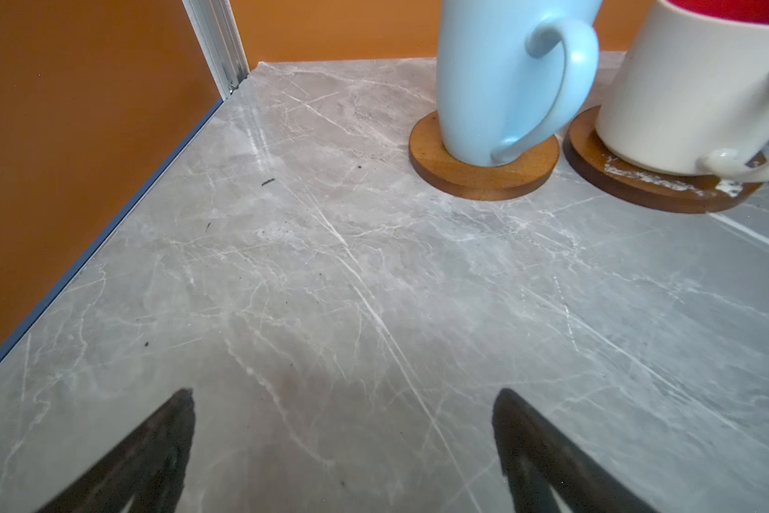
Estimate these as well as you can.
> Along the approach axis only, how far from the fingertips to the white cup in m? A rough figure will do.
Roughly 0.11m ahead of the tips.
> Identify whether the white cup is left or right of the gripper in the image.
I'm going with right.
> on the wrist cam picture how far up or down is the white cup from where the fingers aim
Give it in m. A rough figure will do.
Nudge it 0.07m up.
